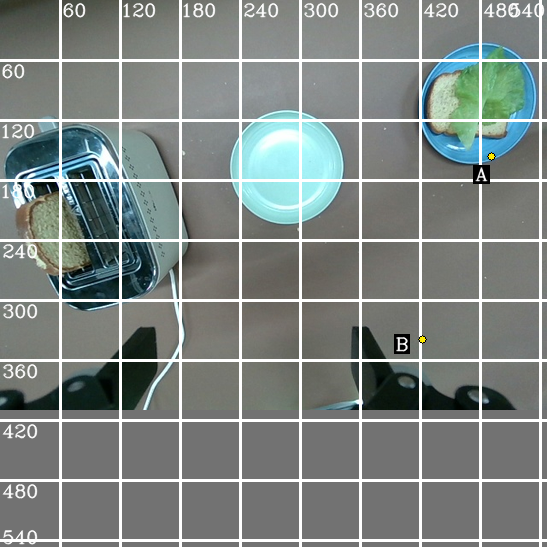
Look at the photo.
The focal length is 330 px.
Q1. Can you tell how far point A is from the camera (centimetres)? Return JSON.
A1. {"result_cm": 58.0}

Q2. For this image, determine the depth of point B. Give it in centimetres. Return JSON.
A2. {"result_cm": 66.5}

